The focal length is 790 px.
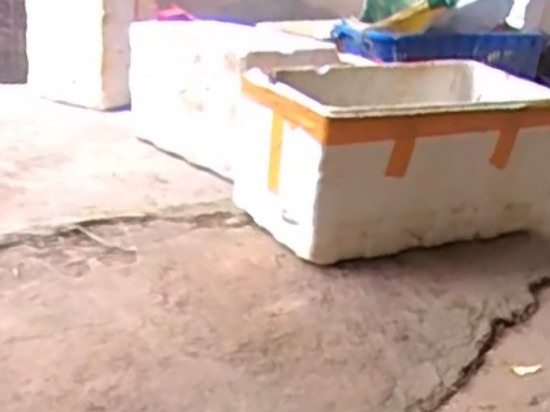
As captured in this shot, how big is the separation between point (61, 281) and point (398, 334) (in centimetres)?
67.1

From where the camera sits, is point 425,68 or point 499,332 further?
point 425,68

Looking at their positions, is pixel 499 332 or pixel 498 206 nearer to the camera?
pixel 499 332

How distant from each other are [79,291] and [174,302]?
188 mm

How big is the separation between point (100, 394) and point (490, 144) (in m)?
1.015

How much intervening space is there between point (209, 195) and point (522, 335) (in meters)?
0.845

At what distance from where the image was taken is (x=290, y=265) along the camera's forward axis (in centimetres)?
171.3

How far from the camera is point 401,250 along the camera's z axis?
175.0 cm

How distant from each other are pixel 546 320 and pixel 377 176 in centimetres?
46.5

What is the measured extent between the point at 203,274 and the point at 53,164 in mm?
856

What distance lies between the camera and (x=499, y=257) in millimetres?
1848

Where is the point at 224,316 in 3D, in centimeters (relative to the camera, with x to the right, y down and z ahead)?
(-9.6, 21.0, 149.8)

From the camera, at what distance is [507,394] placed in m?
1.389

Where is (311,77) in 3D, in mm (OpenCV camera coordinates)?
(88, -313, 1912)

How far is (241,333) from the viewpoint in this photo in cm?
144.1

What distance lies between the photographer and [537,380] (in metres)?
1.435

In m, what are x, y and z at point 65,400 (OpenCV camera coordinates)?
(-0.324, 0.302, 1.222)

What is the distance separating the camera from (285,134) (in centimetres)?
162.6

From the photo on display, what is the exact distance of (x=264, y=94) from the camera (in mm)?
1790

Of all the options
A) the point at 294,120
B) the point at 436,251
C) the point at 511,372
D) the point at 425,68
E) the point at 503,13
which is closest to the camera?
the point at 511,372

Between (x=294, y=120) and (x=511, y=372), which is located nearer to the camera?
(x=511, y=372)

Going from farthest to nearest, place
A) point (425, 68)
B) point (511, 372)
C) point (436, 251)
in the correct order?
point (425, 68) → point (436, 251) → point (511, 372)

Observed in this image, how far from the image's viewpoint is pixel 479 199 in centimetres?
179.1
